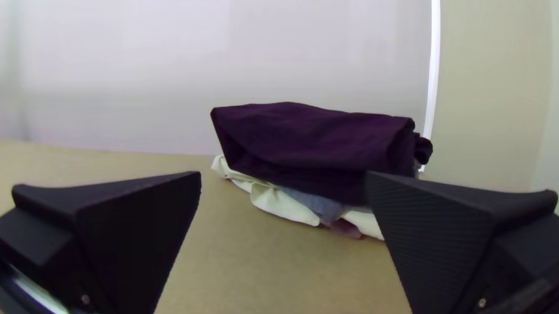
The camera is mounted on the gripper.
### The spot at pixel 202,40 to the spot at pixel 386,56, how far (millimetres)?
The spot at pixel 386,56 lies at a distance from the spot at pixel 202,40 of about 480 millimetres.

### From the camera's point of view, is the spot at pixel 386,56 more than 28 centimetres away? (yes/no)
Yes.

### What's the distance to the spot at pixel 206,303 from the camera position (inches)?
In camera coordinates, the spot at pixel 206,303 has a depth of 8.1 inches.

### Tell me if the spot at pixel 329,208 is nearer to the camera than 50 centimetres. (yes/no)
Yes.

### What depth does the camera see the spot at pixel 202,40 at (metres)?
The spot at pixel 202,40 lies at roughly 0.554 metres from the camera.

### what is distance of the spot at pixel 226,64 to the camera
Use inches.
The spot at pixel 226,64 has a depth from the camera of 22.9 inches.

